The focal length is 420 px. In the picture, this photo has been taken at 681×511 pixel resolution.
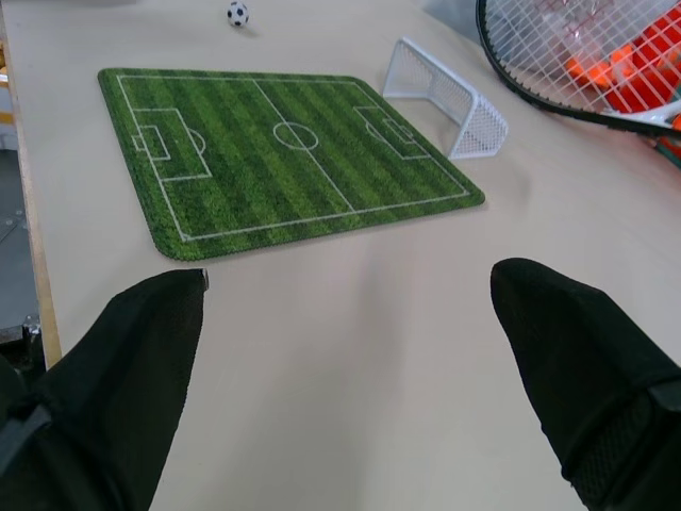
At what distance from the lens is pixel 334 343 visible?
19.0 cm

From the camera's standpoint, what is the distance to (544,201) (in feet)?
1.129

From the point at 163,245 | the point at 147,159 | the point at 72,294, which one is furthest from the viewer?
the point at 147,159

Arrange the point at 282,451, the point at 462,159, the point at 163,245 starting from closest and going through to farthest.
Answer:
the point at 282,451, the point at 163,245, the point at 462,159

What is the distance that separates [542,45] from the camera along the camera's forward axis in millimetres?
550

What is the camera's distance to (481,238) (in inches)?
11.03

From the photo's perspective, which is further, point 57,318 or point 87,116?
point 87,116

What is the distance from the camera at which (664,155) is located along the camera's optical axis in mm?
517

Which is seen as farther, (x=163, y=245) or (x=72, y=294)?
(x=163, y=245)

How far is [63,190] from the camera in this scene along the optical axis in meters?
0.215

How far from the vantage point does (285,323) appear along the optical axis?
7.54 inches

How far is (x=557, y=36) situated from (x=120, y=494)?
65.8cm

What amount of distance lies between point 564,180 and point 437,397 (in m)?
0.293

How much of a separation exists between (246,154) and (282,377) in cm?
16.0

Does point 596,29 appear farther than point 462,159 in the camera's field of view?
Yes

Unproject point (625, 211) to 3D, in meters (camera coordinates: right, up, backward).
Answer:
(0.258, 0.038, -0.370)

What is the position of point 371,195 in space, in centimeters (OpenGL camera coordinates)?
(2.4, 3.9, -28.1)

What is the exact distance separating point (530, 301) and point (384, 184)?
21.9cm

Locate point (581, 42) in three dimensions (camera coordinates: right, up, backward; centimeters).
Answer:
(32.4, 28.0, -54.6)

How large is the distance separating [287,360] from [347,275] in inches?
2.48

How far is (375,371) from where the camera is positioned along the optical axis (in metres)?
0.185

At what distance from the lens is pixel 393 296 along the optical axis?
0.722ft

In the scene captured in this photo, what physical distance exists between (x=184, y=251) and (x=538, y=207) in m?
0.272
